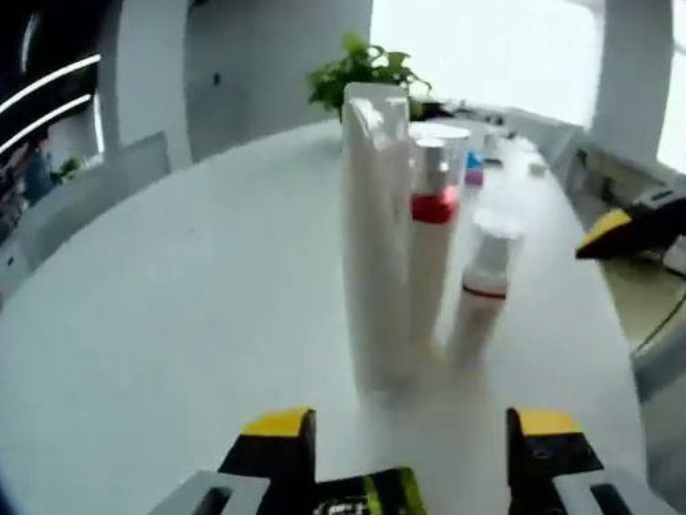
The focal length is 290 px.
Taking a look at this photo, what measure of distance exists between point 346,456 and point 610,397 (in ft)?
0.745

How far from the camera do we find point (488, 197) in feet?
1.671

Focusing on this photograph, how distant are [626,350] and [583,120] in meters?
2.212

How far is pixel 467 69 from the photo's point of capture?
5.520 feet

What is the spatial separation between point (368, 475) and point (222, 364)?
0.154m

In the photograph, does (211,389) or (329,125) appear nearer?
(211,389)

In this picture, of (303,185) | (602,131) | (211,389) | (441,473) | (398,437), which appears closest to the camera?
(441,473)

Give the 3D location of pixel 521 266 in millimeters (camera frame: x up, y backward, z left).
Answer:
(-8, -316, -220)

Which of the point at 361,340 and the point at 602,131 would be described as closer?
the point at 361,340

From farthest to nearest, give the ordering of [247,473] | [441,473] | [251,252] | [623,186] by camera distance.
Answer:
[623,186] → [251,252] → [441,473] → [247,473]

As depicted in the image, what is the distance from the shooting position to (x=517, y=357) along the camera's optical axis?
206 millimetres

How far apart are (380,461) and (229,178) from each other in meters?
0.726

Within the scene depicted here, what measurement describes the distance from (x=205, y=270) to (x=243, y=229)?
0.357 ft

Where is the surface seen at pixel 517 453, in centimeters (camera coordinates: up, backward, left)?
(-6.3, -6.6, -5.3)

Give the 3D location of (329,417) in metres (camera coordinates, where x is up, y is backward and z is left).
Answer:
(-0.111, -0.184, 0.013)

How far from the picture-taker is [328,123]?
1.504m

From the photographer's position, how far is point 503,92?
1.654 m

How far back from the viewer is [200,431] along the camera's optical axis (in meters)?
0.175

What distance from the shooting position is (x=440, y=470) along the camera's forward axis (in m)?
0.141

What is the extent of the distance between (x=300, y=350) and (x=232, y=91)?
2971 millimetres

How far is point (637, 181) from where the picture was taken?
1107mm

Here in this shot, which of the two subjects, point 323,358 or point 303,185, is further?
point 303,185

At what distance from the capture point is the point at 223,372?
0.222m
